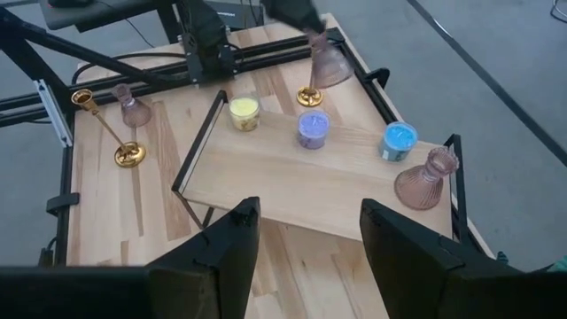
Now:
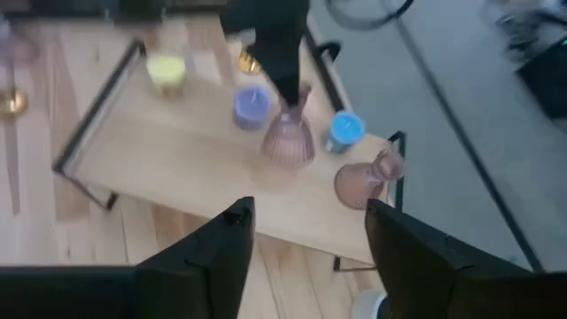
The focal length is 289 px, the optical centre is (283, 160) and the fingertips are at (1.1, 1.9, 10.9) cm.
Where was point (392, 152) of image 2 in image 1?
[443, 150]
